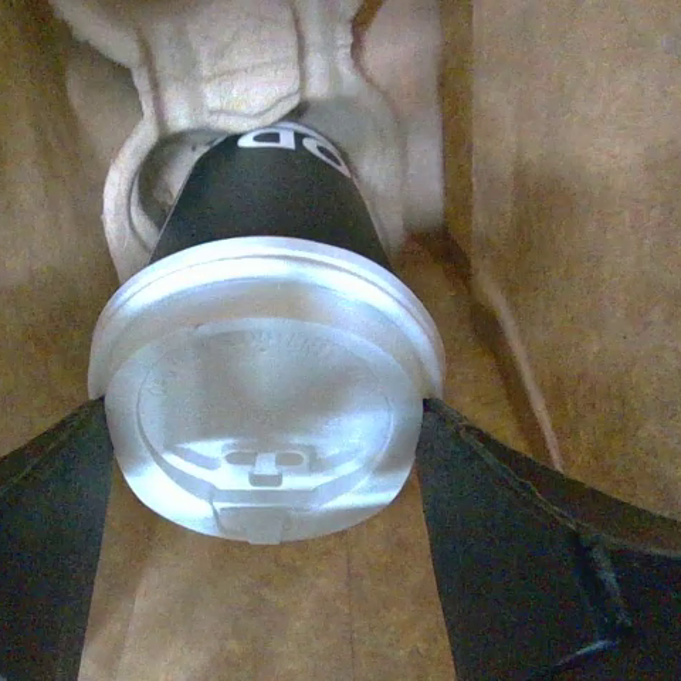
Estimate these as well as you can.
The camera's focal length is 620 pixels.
What's the camera's distance to the round white plastic lid seen at column 264, row 372? In centimeters, please. Roughly 14.2 cm.
